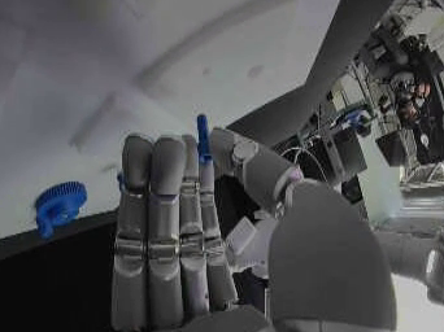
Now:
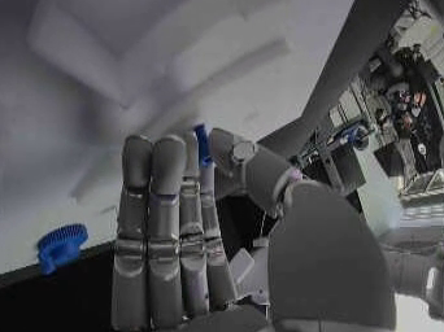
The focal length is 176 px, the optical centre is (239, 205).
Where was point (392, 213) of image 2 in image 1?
[393, 202]
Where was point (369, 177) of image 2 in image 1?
[370, 163]
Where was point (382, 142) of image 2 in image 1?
[384, 130]
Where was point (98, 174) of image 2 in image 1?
[101, 117]
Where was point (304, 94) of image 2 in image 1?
[308, 56]
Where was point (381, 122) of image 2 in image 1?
[384, 110]
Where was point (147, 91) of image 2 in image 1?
[157, 24]
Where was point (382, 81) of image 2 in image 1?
[386, 68]
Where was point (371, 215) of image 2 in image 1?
[372, 203]
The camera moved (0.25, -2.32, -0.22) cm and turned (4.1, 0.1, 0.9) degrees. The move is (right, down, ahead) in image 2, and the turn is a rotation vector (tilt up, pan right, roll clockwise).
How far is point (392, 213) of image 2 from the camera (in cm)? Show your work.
Match in image 1: (393, 202)
Lens distortion: too large to triangulate
Estimated depth: about 255.3 cm
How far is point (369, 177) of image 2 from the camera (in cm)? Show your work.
Match in image 1: (370, 163)
Lens distortion: too large to triangulate
Estimated depth: about 256.7 cm
